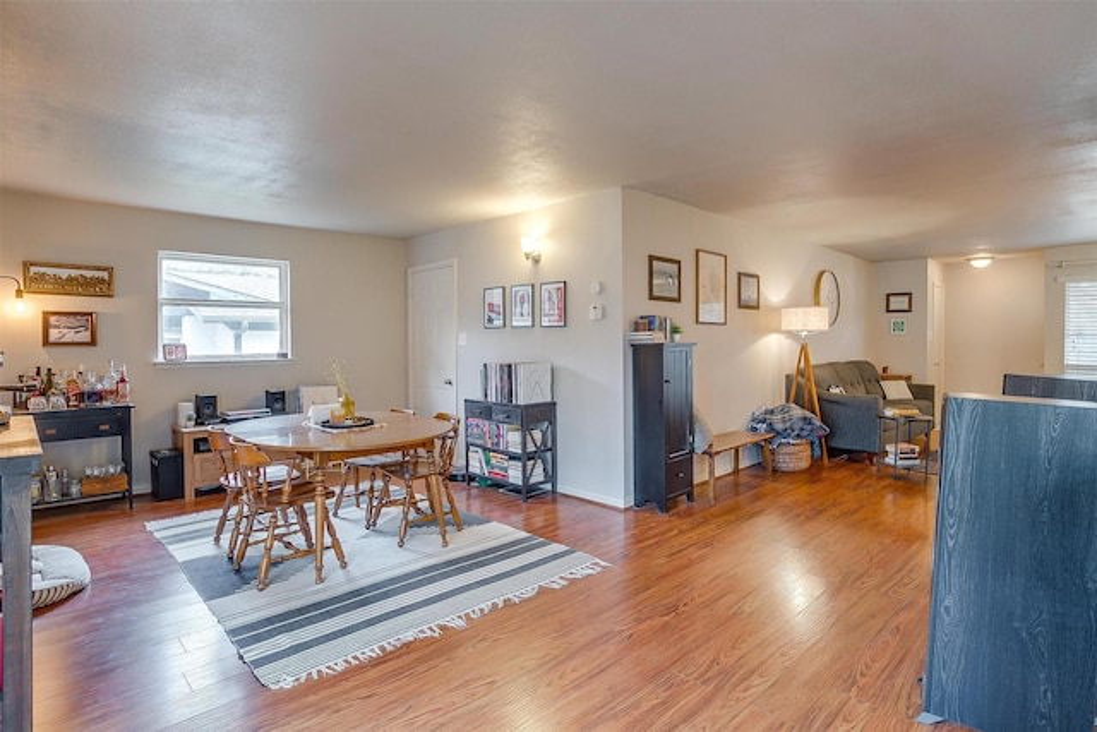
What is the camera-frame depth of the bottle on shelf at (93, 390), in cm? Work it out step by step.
Edges: (91, 371), (91, 405)
True size parallel to the image plane ≈ 26.3 cm
Size in the image = 405 - 371 = 34 px
Focal length ≈ 590 px
Distance = focal length × true size / size in the image = 590 × 26.3 / 34 = 456.4 cm
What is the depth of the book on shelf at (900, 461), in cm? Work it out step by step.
Edges: (883, 460), (921, 463)
True size parallel to the image plane ≈ 36.2 cm
Size in the image = √((921 - 883)² + (463 - 460)²) = 38 px
Distance = focal length × true size / size in the image = 590 × 36.2 / 38 = 562.1 cm
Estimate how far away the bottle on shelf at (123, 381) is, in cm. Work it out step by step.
Edges: (122, 364), (122, 403)
True size parallel to the image plane ≈ 31.1 cm
Size in the image = 403 - 364 = 39 px
Distance = focal length × true size / size in the image = 590 × 31.1 / 39 = 470.5 cm
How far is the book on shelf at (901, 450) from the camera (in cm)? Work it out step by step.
Edges: (885, 452), (920, 448)
True size parallel to the image plane ≈ 33.1 cm
Size in the image = √((920 - 885)² + (452 - 448)²) = 35 px
Distance = focal length × true size / size in the image = 590 × 33.1 / 35 = 558.0 cm
